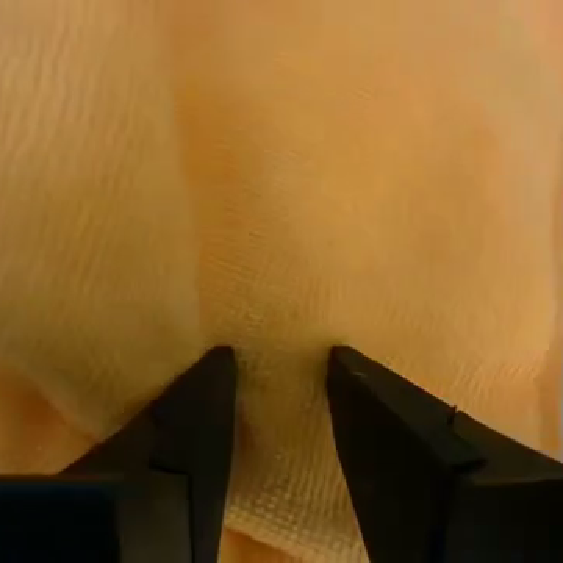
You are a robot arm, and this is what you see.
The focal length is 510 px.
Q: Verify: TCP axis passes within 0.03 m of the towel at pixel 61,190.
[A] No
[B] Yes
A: A
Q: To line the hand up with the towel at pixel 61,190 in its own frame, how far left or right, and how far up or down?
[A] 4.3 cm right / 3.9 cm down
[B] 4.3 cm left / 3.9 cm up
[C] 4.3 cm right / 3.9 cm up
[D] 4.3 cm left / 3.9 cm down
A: B
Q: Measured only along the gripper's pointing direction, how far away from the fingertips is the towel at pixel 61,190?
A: 0.5 cm
